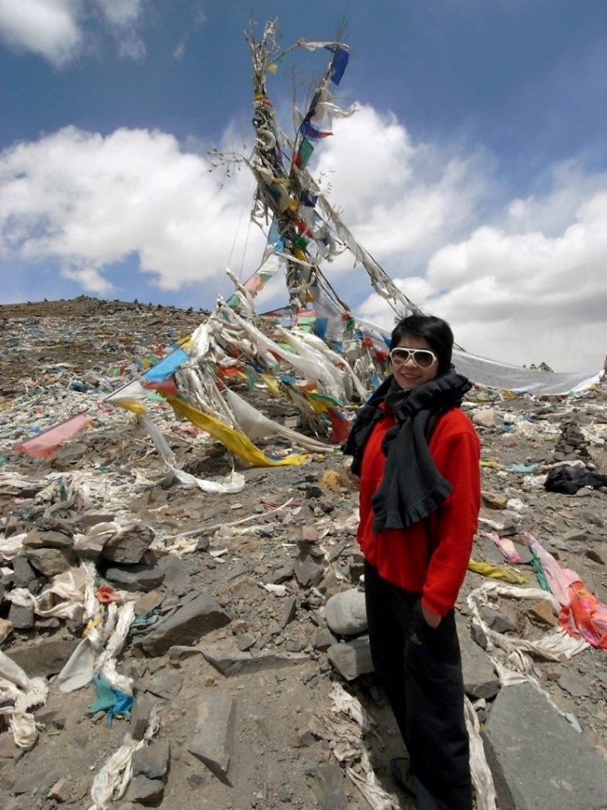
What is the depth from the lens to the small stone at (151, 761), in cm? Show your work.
Edges: (162, 738), (162, 780)
Actual span across the line of sight ≈ 17.7 cm
Apparent span = 780 - 738 = 42 px
Focal length ≈ 490 px
Distance = focal length * actual span / apparent span = 490 * 17.7 / 42 = 206.5 cm
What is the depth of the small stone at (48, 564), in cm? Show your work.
Edges: (30, 562), (70, 562)
Actual span across the line of sight ≈ 26.2 cm
Apparent span = 70 - 30 = 40 px
Distance = focal length * actual span / apparent span = 490 * 26.2 / 40 = 320.9 cm
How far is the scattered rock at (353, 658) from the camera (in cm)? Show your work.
Edges: (328, 661), (370, 649)
Actual span across the line of sight ≈ 22.5 cm
Apparent span = sqrt((370 - 328)^2 + (661 - 649)^2) = 44 px
Distance = focal length * actual span / apparent span = 490 * 22.5 / 44 = 250.6 cm
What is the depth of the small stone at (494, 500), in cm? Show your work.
Edges: (481, 498), (507, 502)
Actual span across the line of sight ≈ 24.4 cm
Apparent span = sqrt((507 - 481)^2 + (502 - 498)^2) = 26 px
Distance = focal length * actual span / apparent span = 490 * 24.4 / 26 = 459.8 cm
